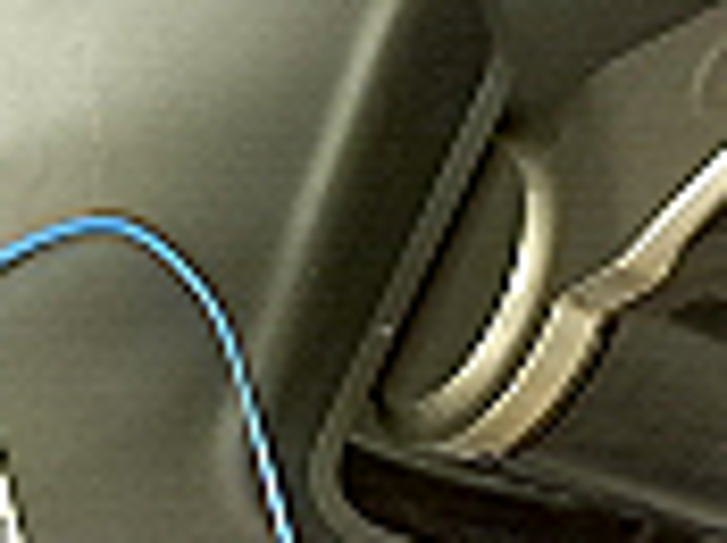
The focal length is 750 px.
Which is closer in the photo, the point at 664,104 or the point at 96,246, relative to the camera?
the point at 664,104

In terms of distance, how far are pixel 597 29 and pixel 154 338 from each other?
0.806ft

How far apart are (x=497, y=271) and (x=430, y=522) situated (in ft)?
0.429

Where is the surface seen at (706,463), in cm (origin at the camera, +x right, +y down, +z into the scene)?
(11.7, 6.6, 25.8)

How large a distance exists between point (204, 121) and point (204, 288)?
0.198ft

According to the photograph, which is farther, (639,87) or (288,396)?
(288,396)

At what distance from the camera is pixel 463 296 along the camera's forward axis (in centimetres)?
25.0

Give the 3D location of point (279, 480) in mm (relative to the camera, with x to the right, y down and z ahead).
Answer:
(-33, 83, 293)

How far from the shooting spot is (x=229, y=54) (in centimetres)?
27.1

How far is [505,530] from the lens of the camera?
0.342 metres

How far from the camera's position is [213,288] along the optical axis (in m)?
0.278

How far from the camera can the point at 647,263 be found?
0.206 metres

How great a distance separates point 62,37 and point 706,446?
0.257 metres

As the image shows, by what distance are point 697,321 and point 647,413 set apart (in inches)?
1.30

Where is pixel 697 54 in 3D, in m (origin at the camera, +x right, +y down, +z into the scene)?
(0.091, -0.060, 0.212)

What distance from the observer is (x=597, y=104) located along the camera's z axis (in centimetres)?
23.3

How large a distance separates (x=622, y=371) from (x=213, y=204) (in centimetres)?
15.1

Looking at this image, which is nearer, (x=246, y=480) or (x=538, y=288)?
(x=538, y=288)

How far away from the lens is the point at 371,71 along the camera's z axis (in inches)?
11.21

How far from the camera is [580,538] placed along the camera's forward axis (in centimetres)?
36.7

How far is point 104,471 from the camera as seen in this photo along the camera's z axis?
0.273 m
